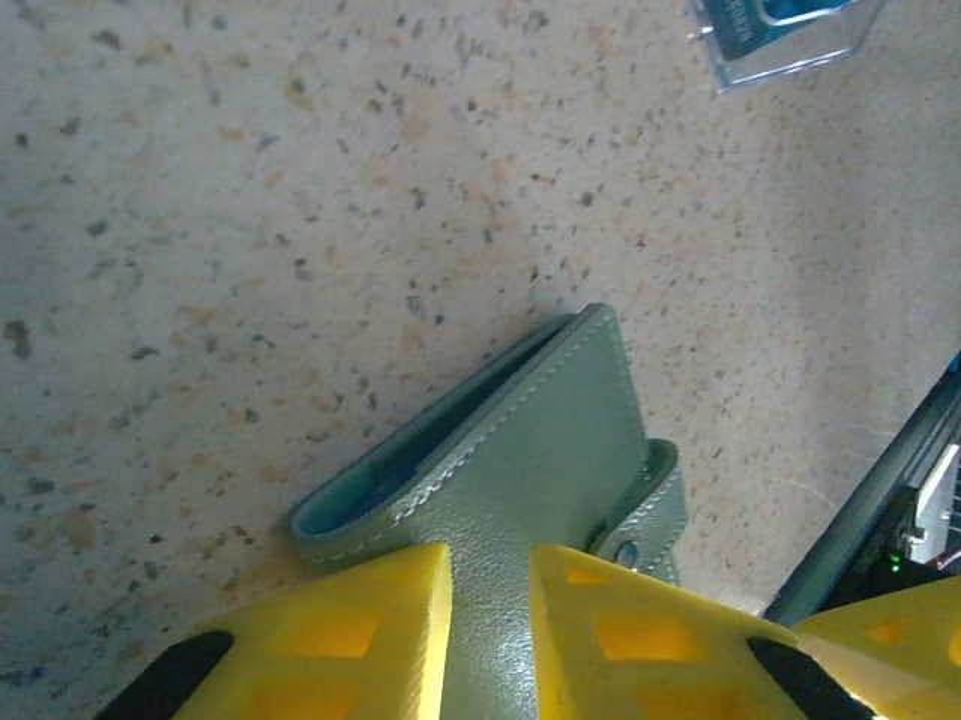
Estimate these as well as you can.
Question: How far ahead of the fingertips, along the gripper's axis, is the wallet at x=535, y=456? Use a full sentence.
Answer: In the gripper's forward direction, the gap from the tips to the wallet at x=535, y=456 measures 22 mm.

